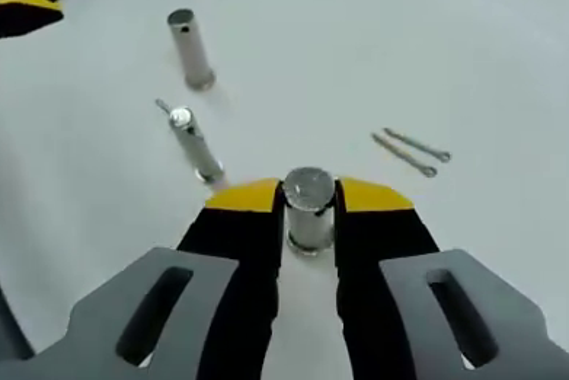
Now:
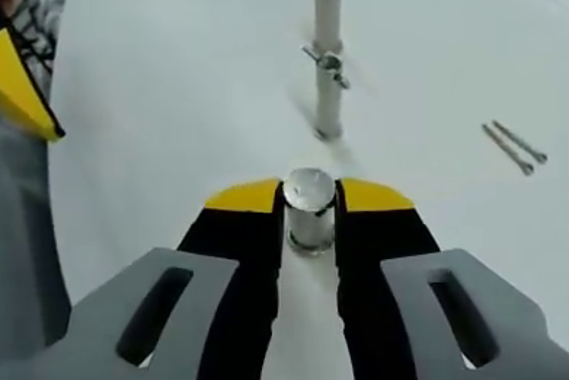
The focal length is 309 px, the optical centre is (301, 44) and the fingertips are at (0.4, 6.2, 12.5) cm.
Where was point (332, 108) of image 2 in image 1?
[203, 154]
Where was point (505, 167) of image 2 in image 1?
[403, 173]
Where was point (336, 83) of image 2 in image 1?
[193, 137]
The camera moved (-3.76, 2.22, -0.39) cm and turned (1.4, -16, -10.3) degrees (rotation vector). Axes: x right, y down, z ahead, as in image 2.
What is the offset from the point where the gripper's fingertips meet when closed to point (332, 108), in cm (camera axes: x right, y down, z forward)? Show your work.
Same point in image 1: (203, 154)
Lens distortion: too large to triangulate
Depth ≈ 17.0 cm
Right of the camera = (x - centre x) × depth / focal length = (332 - 301) × 17.0 / 309 = 1.7 cm
Down from the camera = (y - centre y) × depth / focal length = (108 - 44) × 17.0 / 309 = 3.5 cm
Offset = (right, down, depth) - fingertips = (1.7, 3.5, 17.0) - (0.4, 6.2, 12.5) = (1.3, -2.7, 4.5) cm
If I closed now, would that point be between the fingertips? no
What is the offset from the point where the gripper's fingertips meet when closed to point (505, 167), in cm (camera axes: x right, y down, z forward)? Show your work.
Same point in image 1: (403, 173)
Lens distortion: too large to triangulate
Depth ≈ 15.8 cm
Right of the camera ≈ 13.3 cm
Down from the camera ≈ 8.0 cm
Offset = (right, down, depth) - fingertips = (13.3, 8.0, 15.8) - (0.4, 6.2, 12.5) = (12.9, 1.8, 3.3) cm
If I closed now, would that point be between the fingertips? no
